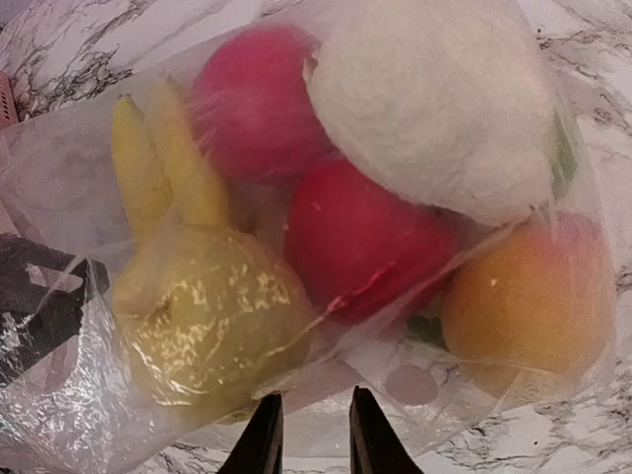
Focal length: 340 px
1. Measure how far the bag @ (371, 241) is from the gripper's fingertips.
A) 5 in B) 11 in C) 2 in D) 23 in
C) 2 in
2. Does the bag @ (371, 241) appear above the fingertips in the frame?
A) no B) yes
B) yes
